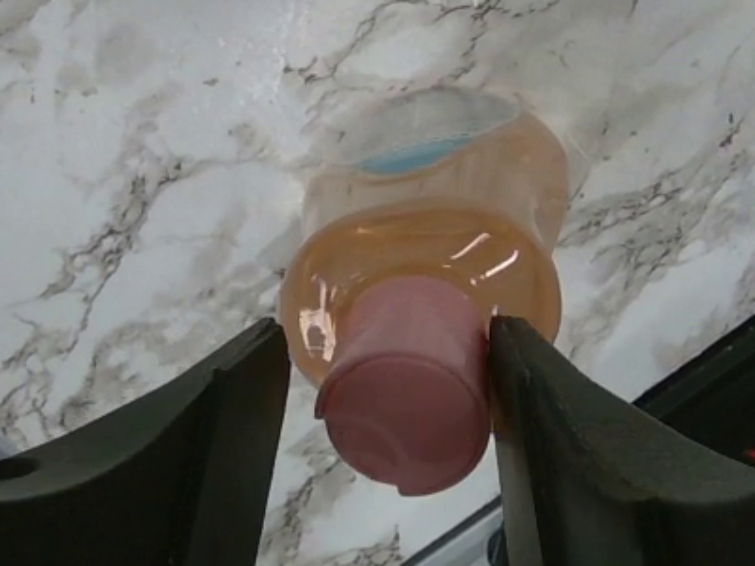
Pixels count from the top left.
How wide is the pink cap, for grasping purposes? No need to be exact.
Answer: 28 mm
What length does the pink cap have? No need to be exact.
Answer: 40 mm
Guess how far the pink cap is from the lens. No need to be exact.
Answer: 124 mm
